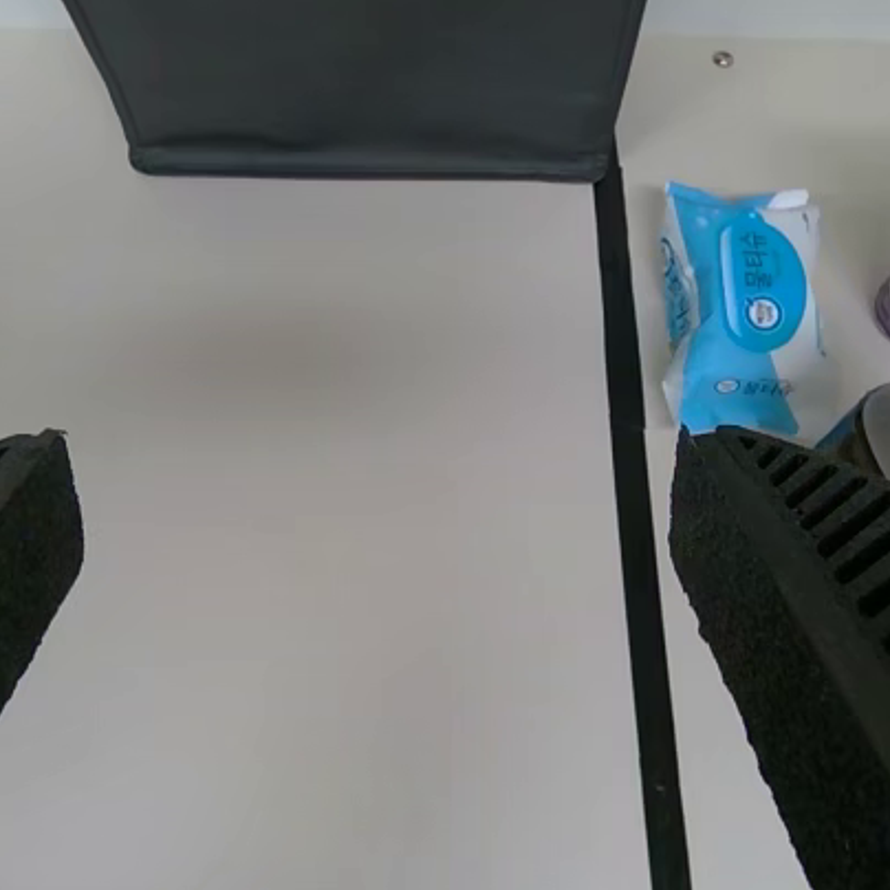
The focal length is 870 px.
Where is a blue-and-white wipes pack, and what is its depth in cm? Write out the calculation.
Position in the image: (741, 309)
Edges: (667, 311), (817, 309)
Size in the image = √((817 - 667)² + (311 - 309)²) = 150 px
Actual size ≈ 7.9 cm
Distance from the camera = focal length · actual size / size in the image = 870 · 7.9 / 150 = 45.8 cm
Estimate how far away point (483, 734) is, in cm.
40.6
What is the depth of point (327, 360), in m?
0.488
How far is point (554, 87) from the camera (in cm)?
47.8
